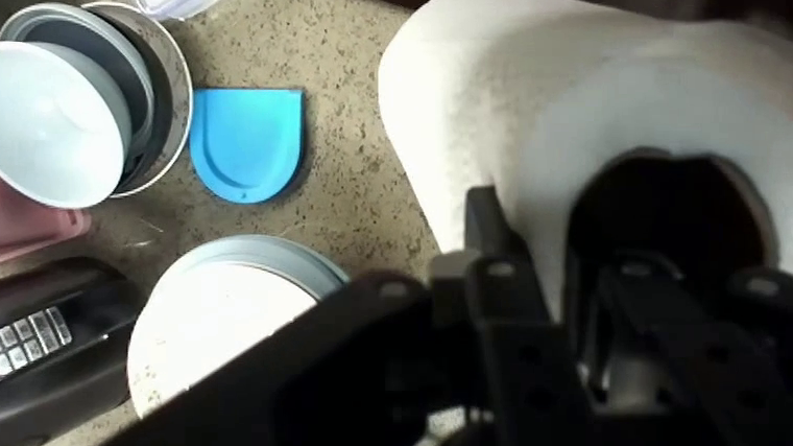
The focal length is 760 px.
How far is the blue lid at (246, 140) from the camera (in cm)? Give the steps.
True span: about 10.1 cm
Opposite edges: (246, 203), (247, 90)
Apparent span = sqrt((247 - 246)^2 + (203 - 90)^2) = 113 px
Distance from the camera = focal length * true span / apparent span = 760 * 10.1 / 113 = 67.9 cm
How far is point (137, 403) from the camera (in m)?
0.57
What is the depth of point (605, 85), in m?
0.16
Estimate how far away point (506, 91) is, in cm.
18.3
